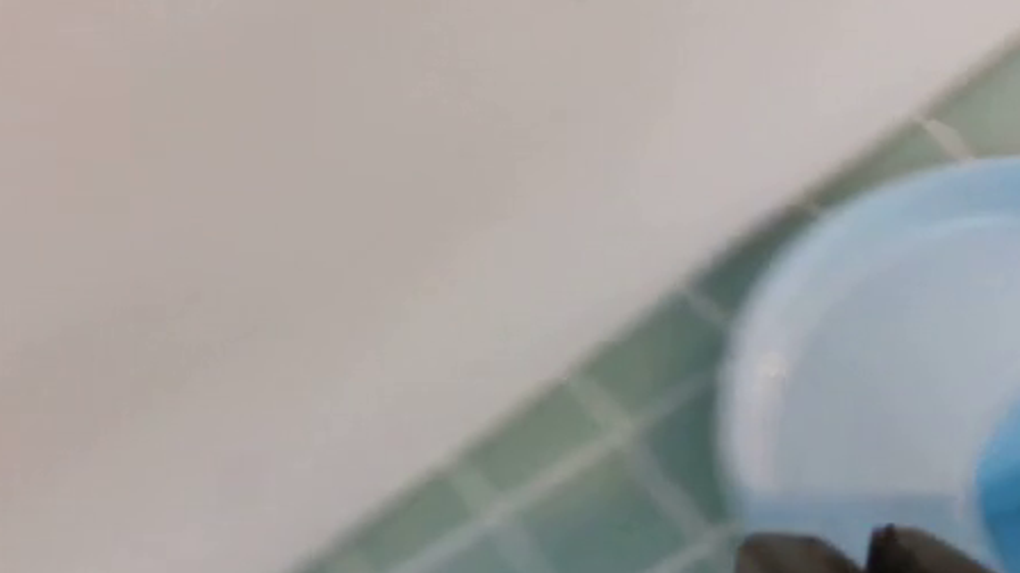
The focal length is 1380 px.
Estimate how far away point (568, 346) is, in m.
0.447
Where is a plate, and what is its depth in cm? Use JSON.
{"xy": [859, 383], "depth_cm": 43.0}
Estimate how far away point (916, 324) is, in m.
0.434
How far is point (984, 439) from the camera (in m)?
0.419
